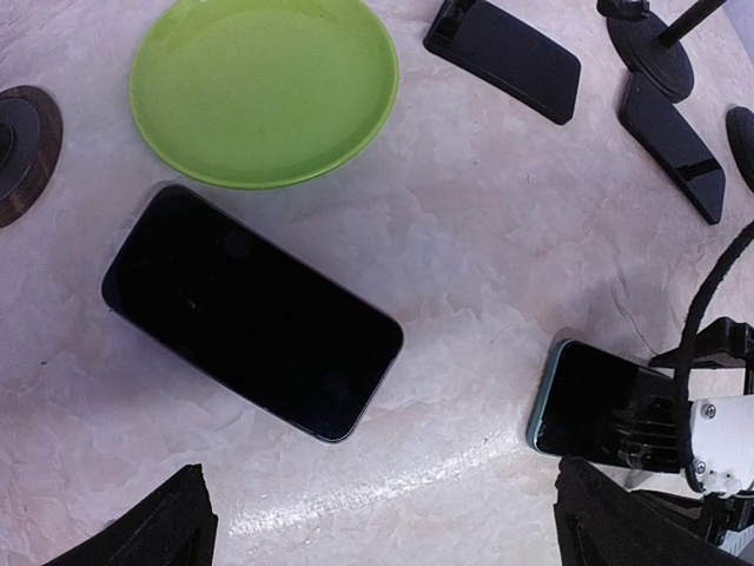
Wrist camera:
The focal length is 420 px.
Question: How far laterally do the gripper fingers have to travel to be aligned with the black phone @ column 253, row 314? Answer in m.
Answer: 0.060 m left

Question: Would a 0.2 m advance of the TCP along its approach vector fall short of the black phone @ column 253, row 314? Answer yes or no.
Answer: No

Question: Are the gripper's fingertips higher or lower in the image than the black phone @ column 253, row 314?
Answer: Lower

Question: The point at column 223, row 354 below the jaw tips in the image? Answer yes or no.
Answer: No

